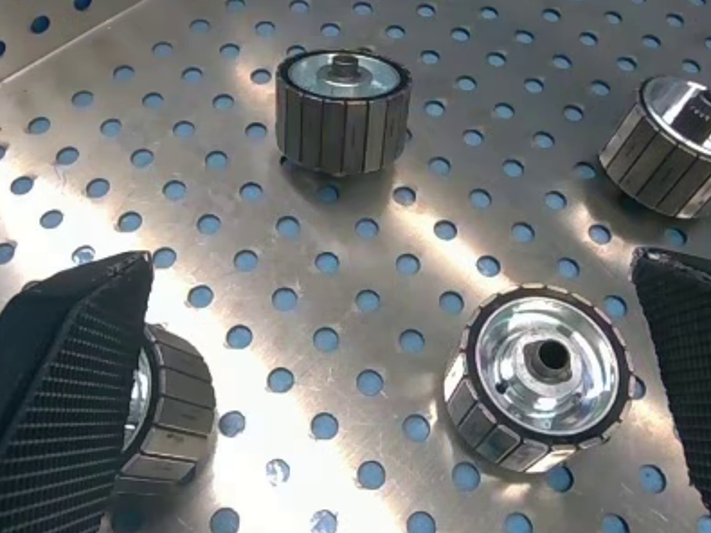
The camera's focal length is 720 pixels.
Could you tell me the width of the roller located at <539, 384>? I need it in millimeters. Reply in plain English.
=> A grasp on the roller located at <539, 384> requires a jaw opening of about 37 mm.
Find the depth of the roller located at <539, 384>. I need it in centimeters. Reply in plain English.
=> Relative to the camera, the roller located at <539, 384> sits at a depth of 16.0 cm.
